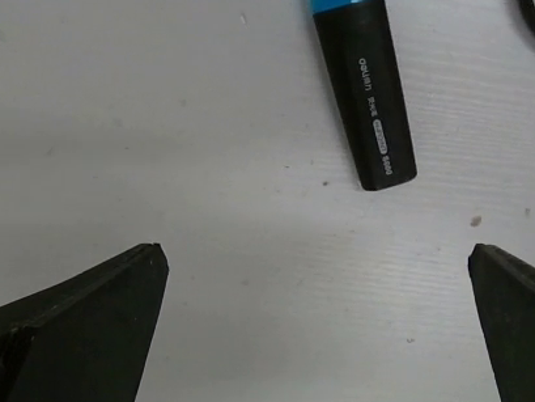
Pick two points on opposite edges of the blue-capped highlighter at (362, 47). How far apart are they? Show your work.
True size: about 2.6 cm
Opposite edges: (324, 57), (391, 41)
Apparent size = sqrt((391 - 324)^2 + (57 - 41)^2) = 69 px
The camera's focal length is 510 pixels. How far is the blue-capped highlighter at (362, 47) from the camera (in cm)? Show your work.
Distance from the camera = focal length * true size / apparent size = 510 * 2.6 / 69 = 19.2 cm
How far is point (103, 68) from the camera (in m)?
0.193
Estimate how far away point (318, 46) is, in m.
0.201
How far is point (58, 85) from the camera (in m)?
0.193
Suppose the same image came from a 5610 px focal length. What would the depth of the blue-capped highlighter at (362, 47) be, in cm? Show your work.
Distance from the camera = focal length * true size / apparent size = 5610 * 2.6 / 69 = 211.4 cm
